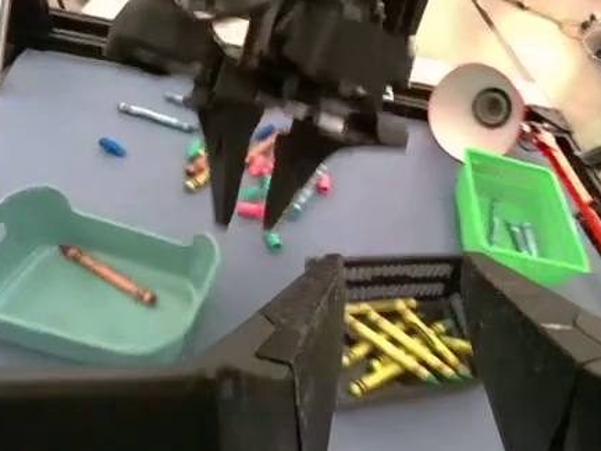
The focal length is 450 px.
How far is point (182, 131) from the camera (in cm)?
49.9
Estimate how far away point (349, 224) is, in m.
0.465
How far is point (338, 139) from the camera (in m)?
0.284
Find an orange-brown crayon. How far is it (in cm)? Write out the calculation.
Location: (105, 273)
Endpoints: (59, 245), (155, 303)
Span in pixels = √((155 − 59)² + (303 − 245)²) = 112 px
Actual span ≈ 9.1 cm
Distance = focal length × actual span / span in pixels = 450 × 9.1 / 112 = 36.6 cm
